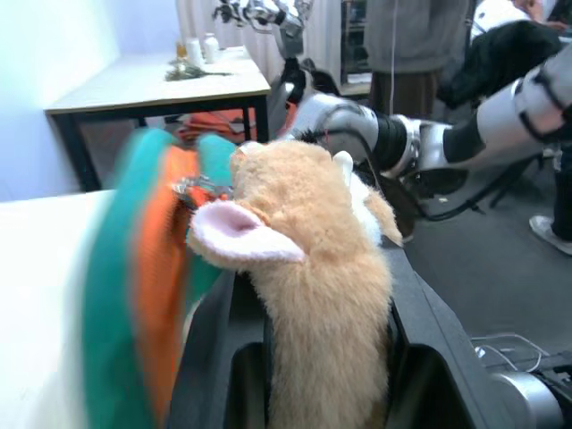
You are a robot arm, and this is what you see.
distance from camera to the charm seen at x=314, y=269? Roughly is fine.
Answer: It's about 6 centimeters away.
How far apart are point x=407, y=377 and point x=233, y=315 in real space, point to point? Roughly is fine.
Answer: About 3 centimeters apart.
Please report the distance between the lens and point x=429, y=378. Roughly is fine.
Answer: About 6 centimeters.
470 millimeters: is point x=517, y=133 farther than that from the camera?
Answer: No
